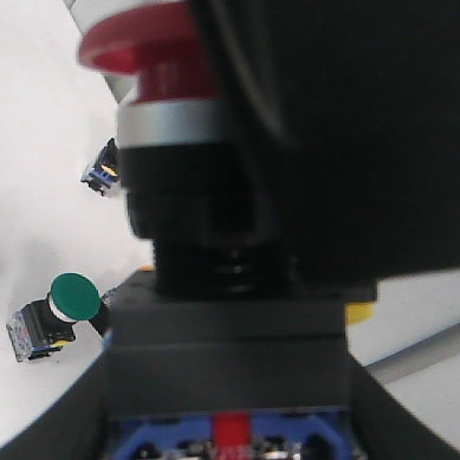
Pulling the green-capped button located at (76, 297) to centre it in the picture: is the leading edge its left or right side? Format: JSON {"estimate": "right"}
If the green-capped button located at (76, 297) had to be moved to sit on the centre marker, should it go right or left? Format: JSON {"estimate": "right"}
